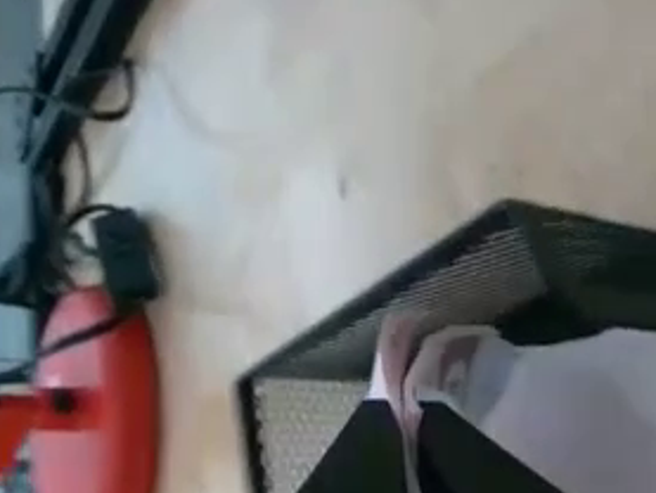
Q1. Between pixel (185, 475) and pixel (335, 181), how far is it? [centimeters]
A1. Approximately 15.9 centimeters.

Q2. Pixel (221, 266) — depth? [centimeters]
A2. Maybe 32.3 centimeters.

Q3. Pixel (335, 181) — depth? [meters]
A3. It's roughly 0.257 meters from the lens.

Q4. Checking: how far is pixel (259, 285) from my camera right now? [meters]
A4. 0.293 meters or so.

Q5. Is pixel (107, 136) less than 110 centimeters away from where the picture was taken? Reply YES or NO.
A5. YES

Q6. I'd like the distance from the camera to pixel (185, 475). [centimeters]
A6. Somewhere near 33.4 centimeters.

